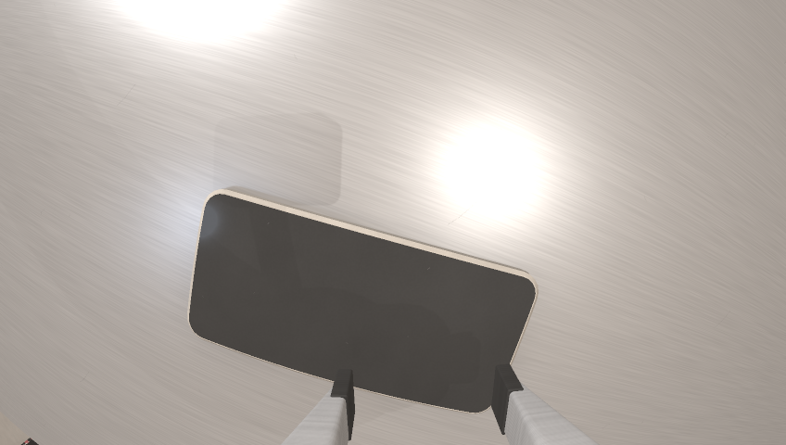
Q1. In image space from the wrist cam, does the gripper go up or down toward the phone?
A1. Should be up.

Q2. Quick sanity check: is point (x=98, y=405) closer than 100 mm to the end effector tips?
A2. no

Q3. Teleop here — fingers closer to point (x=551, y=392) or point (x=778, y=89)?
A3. Point (x=551, y=392) is nearer.

